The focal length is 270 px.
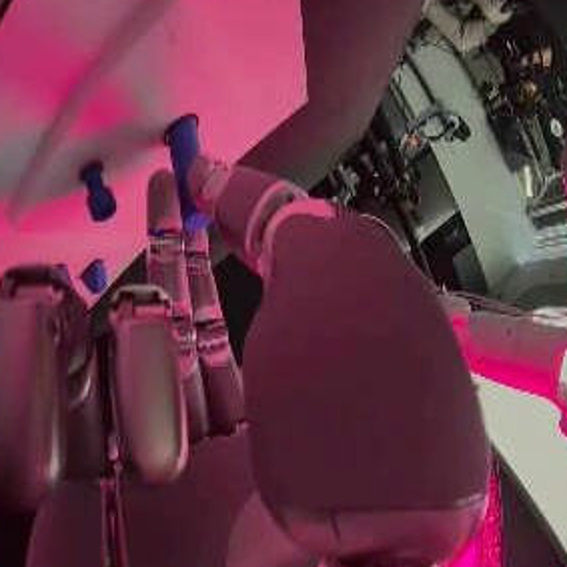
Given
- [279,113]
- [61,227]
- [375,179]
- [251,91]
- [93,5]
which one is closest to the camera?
[93,5]

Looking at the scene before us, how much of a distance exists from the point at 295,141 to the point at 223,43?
194 millimetres

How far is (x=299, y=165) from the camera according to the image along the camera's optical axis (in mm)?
385

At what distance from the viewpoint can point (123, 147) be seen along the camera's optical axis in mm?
106

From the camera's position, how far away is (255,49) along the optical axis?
0.390ft

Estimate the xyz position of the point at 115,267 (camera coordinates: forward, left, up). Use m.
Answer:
(0.218, 0.156, 0.011)

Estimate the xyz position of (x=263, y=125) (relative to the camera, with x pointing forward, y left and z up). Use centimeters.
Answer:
(20.0, 1.4, 10.1)

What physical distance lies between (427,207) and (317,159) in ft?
4.24

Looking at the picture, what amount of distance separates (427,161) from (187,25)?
1682mm

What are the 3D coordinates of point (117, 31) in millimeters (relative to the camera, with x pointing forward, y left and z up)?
(62, 53, 68)

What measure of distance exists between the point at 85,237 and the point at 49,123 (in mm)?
88

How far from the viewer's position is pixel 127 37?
0.07m

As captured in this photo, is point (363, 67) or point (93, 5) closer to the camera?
point (93, 5)

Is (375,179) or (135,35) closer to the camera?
(135,35)

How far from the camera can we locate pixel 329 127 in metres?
0.32

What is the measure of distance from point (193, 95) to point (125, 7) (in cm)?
5.8

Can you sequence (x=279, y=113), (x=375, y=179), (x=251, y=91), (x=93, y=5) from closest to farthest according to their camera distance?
(x=93, y=5)
(x=251, y=91)
(x=279, y=113)
(x=375, y=179)

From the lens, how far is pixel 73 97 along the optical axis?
6.8 cm

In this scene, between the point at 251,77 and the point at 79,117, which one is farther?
the point at 251,77

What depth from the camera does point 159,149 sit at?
0.13 m

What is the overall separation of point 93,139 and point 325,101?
22.0 centimetres

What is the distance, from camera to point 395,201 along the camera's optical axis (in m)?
0.56

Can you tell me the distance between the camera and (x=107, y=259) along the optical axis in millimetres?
192
